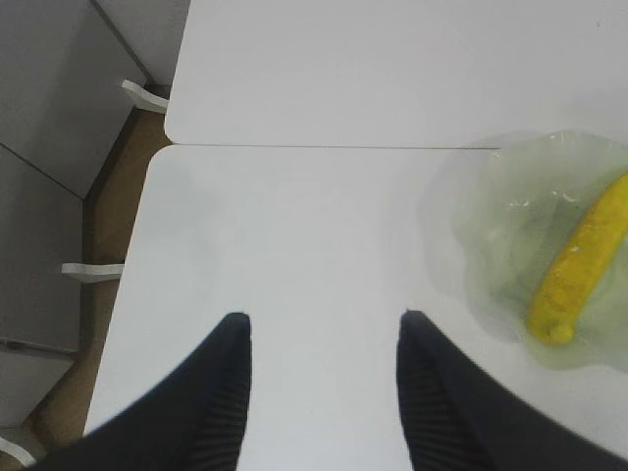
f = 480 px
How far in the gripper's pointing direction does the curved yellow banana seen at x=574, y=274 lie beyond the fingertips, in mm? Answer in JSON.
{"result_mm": 282}

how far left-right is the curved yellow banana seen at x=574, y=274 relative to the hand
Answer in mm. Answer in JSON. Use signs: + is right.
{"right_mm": 223}

